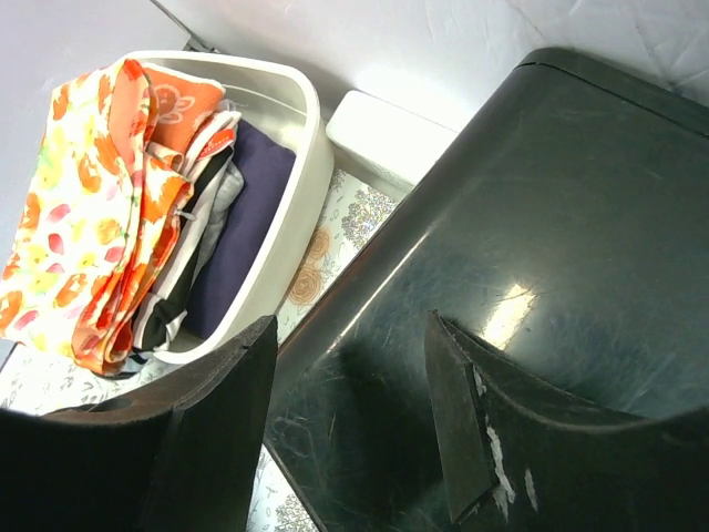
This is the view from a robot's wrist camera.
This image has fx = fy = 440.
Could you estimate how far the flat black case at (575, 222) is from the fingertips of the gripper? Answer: 3.2 inches
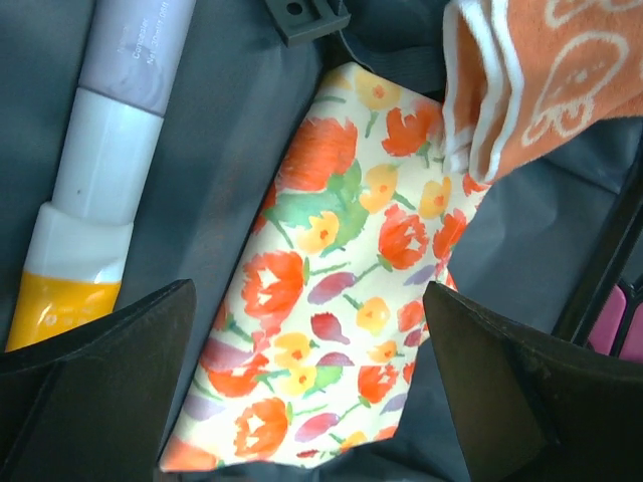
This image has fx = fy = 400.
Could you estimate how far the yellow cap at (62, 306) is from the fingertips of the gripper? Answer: 3.9 inches
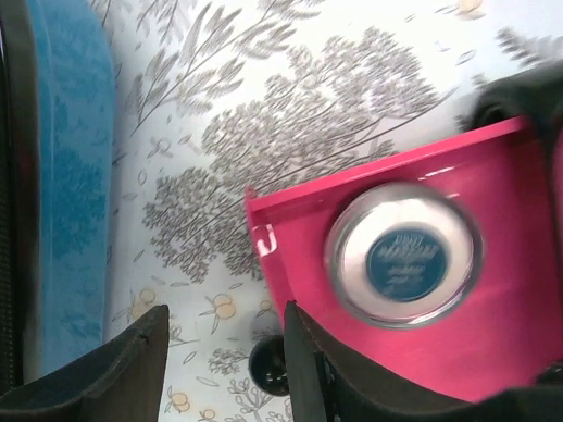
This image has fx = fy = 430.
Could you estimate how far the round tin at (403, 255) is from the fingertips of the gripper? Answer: 3.3 inches
